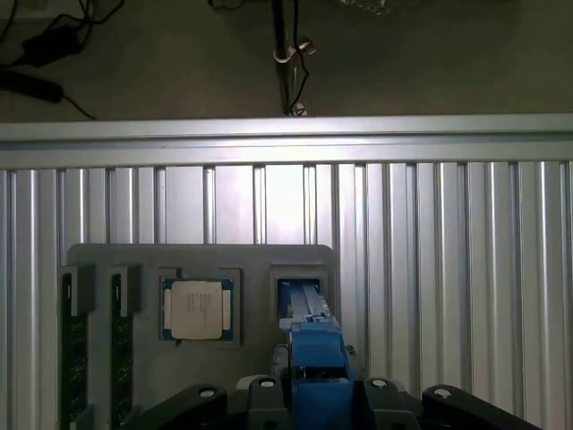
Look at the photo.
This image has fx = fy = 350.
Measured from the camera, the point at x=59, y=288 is 24.1 centimeters away.
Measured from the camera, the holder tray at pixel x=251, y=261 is 26.6 centimeters away.
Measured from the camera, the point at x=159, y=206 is 27.8 centimeters away.
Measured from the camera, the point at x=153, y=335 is 26.6 centimeters away.
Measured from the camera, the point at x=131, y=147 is 27.8 centimeters away.
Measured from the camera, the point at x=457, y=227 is 27.3 centimeters away.
